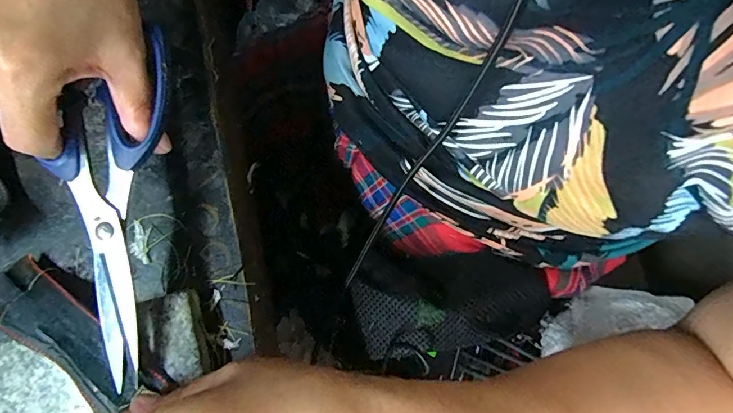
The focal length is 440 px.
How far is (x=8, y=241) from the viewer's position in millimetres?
263

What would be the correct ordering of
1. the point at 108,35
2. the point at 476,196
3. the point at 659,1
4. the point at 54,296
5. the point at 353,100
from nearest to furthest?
the point at 659,1 → the point at 108,35 → the point at 54,296 → the point at 476,196 → the point at 353,100

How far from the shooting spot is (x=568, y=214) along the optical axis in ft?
0.77

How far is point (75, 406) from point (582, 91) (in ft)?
0.98

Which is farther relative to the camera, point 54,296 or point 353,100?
point 353,100

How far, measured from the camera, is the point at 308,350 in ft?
1.53

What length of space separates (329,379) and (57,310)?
16.1 cm

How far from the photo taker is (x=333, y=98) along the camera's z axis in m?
0.36

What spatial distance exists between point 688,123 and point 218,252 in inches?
9.32

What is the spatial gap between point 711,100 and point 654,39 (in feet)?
0.10

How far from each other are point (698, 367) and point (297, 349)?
34.2 cm

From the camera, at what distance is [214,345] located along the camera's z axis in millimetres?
258

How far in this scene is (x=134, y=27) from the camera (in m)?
0.20

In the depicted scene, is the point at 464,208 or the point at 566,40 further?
the point at 464,208

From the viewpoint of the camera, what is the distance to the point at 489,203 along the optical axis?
0.31 meters

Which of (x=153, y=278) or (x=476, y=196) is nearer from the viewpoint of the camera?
(x=153, y=278)

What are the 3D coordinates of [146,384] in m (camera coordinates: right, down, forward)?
(-0.119, 0.095, 0.234)

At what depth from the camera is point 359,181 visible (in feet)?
1.30

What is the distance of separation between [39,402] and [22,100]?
0.16 meters

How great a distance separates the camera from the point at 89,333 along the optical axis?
234mm

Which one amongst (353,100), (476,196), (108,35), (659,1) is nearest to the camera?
(659,1)

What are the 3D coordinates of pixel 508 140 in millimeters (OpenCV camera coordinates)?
(73, -35, 235)

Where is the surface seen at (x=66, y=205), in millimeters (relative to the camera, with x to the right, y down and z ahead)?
(-194, -1, 271)
